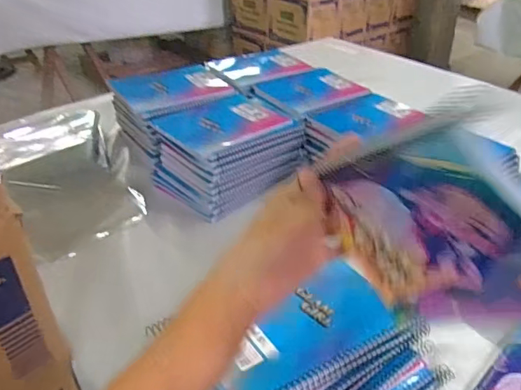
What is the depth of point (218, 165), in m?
0.803
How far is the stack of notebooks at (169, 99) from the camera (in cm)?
94.9
